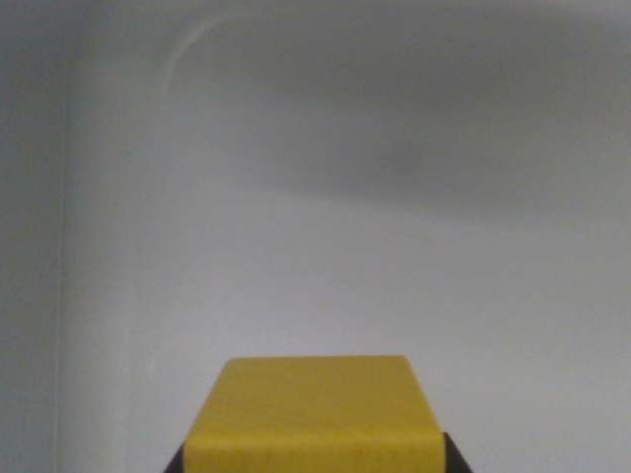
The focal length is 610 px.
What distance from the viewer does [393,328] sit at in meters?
0.287

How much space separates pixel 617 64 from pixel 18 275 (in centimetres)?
26.9

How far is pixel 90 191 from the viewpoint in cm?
27.0

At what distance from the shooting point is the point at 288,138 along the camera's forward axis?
0.275 m

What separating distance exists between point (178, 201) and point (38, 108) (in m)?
0.067

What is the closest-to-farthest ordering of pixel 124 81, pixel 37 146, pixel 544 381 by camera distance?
pixel 37 146
pixel 124 81
pixel 544 381

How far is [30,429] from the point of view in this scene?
0.856 ft

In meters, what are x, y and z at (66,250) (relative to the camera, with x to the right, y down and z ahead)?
(-0.108, 0.006, 0.269)

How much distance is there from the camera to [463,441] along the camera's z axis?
29.4 cm

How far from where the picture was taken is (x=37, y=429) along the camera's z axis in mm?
265

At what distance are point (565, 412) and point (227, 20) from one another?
238 mm

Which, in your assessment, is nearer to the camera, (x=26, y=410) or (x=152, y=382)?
(x=26, y=410)

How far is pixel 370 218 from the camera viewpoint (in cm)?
28.1

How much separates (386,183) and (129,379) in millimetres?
149

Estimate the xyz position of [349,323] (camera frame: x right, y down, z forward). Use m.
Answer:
(0.016, 0.041, 0.286)

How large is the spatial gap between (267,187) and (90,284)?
0.090 meters

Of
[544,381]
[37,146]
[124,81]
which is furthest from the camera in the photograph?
[544,381]

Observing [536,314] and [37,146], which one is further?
[536,314]

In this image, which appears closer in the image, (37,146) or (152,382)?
(37,146)

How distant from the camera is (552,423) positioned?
0.964ft

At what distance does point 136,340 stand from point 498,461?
0.593 ft

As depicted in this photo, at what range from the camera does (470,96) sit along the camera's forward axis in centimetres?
27.5

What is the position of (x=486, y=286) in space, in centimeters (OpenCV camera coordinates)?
(8.0, 2.3, 28.6)
